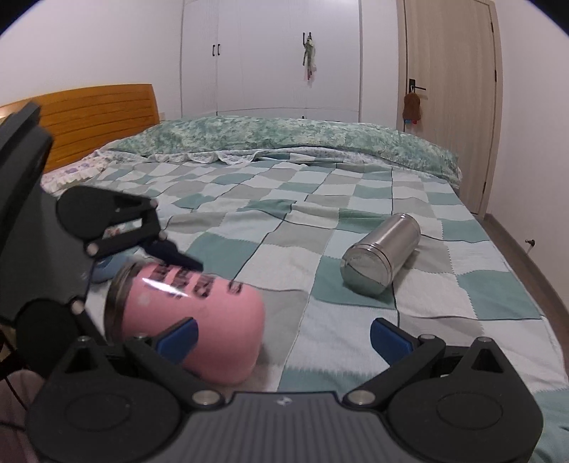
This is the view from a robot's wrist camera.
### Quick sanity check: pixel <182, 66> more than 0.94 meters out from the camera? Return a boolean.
True

